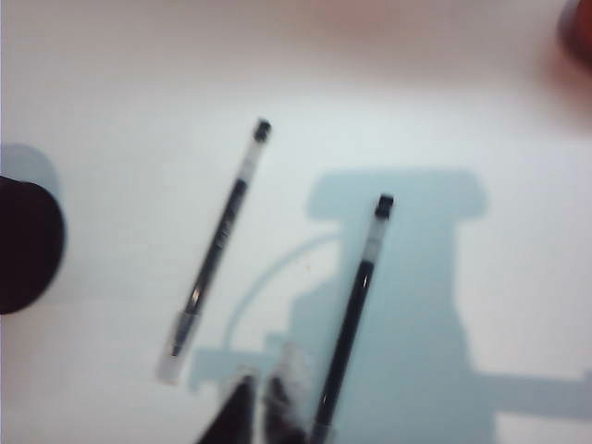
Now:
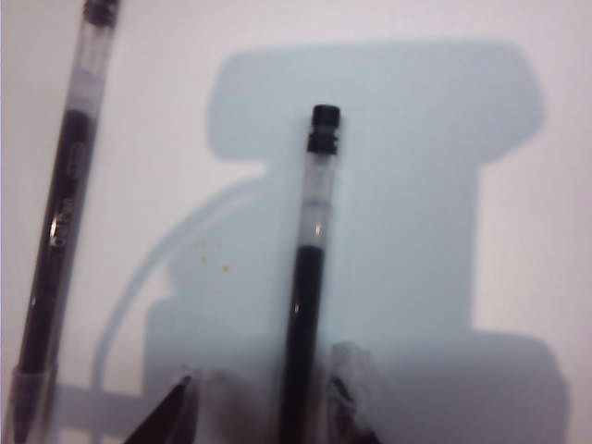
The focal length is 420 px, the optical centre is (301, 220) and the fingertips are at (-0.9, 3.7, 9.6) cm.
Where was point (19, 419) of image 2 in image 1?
[178, 339]
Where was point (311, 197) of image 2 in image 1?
[372, 238]
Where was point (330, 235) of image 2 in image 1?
[378, 258]
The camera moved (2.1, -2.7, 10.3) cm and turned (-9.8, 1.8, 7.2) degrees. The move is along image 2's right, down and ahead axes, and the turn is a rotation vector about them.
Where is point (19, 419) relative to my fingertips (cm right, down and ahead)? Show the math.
In image 1: (178, 339)
Lens distortion: small
Without the rotation = (178, 339) rotated by (9.8, -1.8, -7.2) degrees = (179, 280)
Disparity in x = 179 - 19 = 160 px
Pixels from centre = 179 - 301 = -122 px
Depth = (focal length · move right - pixels from centre · move ahead) / disparity = (420 · 2.1 - (-122) · 10.3) / 160 = (882 - (-1256.6)) / 160 = 2138.6 / 160 = 13.4 cm
Right of the camera = (x - centre x) · depth / focal length = (19 - 301) · 13.4 / 420 = -9.0 cm
Down from the camera = (y - centre y) · depth / focal length = (419 - 220) · 13.4 / 420 = 6.3 cm
Offset = (right, down, depth) - fingertips = (-9.0, 6.3, 13.4) - (-0.9, 3.7, 9.6) = (-8.1, 2.6, 3.8) cm
Between the fingers? no
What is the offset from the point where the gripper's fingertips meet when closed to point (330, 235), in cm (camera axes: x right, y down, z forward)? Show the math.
In image 1: (378, 258)
Lens distortion: small
Without the rotation = (378, 258) rotated by (9.8, -1.8, -7.2) degrees = (364, 177)
Disparity in y = 177 - 235 = -58 px
Pixels from centre = 177 - 220 = -43 px
Depth = (focal length · move down - pixels from centre · move ahead) / disparity = (420 · (-2.7) - (-43) · 10.3) / (-58) = (-1134 - (-442.9)) / (-58) = -691.1 / (-58) = 11.9 cm
Right of the camera = (x - centre x) · depth / focal length = (330 - 301) · 11.9 / 420 = 0.8 cm
Down from the camera = (y - centre y) · depth / focal length = (235 - 220) · 11.9 / 420 = 0.4 cm
Offset = (right, down, depth) - fingertips = (0.8, 0.4, 11.9) - (-0.9, 3.7, 9.6) = (1.7, -3.3, 2.3) cm
Between the fingers? no
